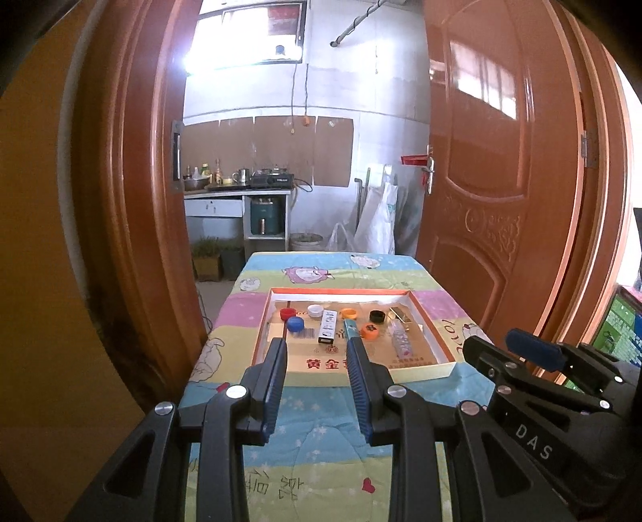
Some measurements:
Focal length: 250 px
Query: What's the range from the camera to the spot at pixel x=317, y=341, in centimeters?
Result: 40.0 centimeters
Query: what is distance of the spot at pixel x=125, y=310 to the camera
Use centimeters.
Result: 21.7 centimeters
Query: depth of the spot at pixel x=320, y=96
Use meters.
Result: 1.763 meters
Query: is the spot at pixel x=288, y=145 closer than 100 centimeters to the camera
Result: No
